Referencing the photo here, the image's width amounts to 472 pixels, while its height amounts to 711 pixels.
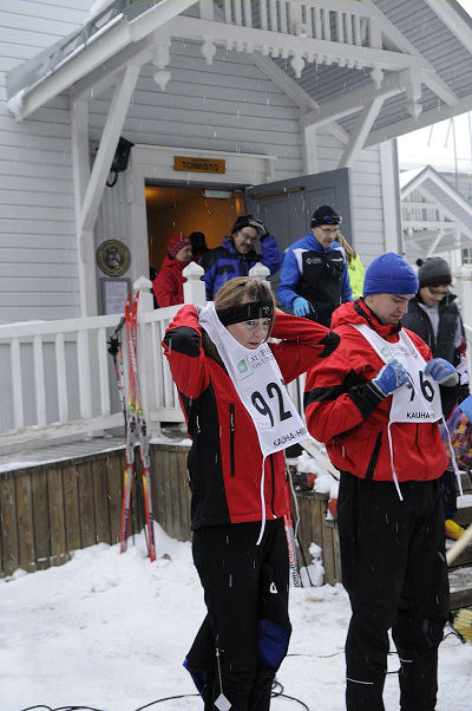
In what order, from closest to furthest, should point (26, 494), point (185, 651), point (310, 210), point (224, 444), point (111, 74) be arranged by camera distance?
point (224, 444) < point (185, 651) < point (26, 494) < point (111, 74) < point (310, 210)

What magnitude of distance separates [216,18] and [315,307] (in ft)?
9.84

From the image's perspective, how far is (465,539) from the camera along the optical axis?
470cm

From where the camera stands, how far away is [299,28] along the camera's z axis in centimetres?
734

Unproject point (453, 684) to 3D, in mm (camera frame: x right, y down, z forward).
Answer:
(951, 1436, 3684)

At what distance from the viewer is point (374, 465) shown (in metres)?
2.97

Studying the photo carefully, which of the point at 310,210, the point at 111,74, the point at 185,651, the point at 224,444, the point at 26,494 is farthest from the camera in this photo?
the point at 310,210

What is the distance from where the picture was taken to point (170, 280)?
7539 millimetres

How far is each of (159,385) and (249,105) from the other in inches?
153

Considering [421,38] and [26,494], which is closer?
[26,494]

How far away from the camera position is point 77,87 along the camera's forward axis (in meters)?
7.89

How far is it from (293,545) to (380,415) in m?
2.36

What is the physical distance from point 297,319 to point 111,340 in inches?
145

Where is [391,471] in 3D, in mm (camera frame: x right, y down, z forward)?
(546, 409, 2969)

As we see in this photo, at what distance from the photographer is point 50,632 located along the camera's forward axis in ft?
15.5

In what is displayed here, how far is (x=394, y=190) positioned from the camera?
33.3ft

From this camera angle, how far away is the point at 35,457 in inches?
264

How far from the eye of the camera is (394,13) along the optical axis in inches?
314

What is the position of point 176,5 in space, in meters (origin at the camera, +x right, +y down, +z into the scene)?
(-0.43, -2.55, 6.14)

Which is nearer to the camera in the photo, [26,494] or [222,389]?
[222,389]

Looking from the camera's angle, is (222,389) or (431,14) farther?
(431,14)

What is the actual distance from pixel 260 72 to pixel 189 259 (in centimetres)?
297

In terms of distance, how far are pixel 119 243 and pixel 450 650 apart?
5.38 meters
